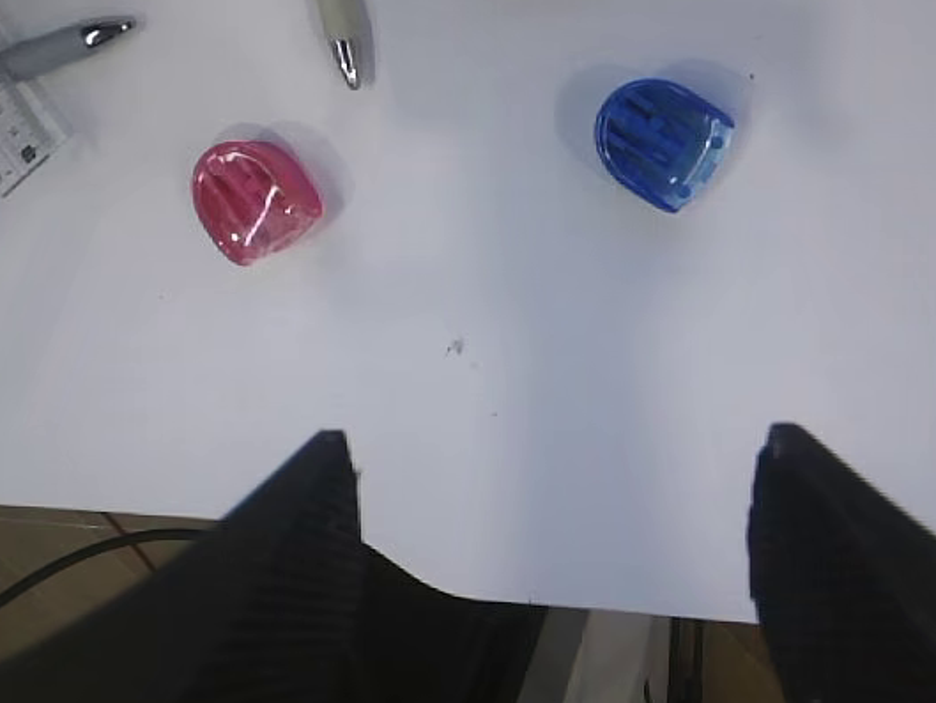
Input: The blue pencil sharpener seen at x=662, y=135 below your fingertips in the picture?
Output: no
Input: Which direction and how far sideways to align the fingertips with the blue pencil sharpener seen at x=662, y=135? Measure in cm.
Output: right by 3.9 centimetres
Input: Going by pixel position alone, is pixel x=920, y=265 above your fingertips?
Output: yes
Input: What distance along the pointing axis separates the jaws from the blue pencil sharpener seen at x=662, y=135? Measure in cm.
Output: approximately 16.4 centimetres
